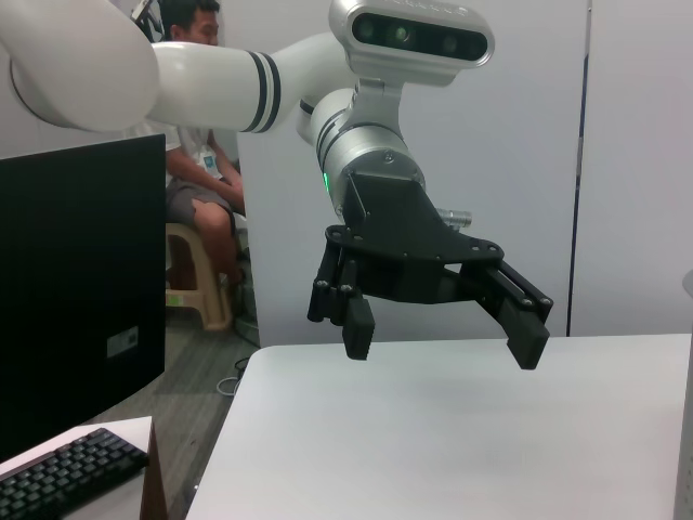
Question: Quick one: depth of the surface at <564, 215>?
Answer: I'd estimate 30.4 inches.

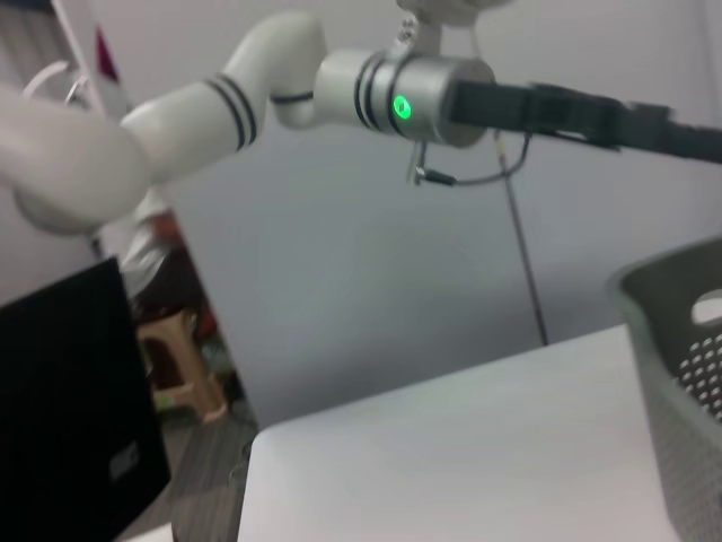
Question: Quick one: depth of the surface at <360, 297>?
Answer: I'd estimate 33.9 inches.

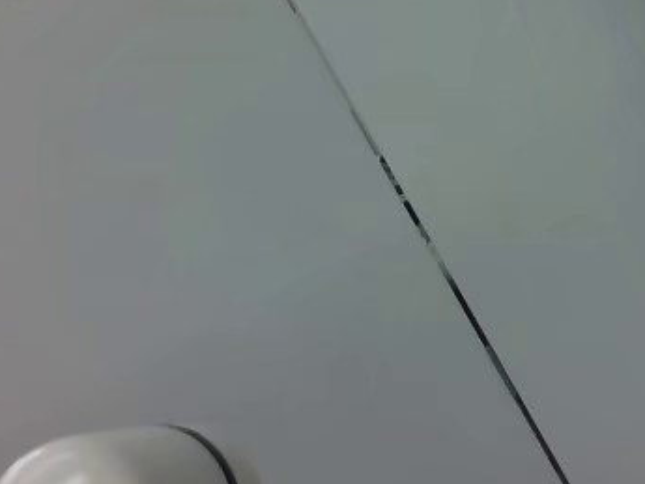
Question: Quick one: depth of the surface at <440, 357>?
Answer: I'd estimate 32.8 inches.

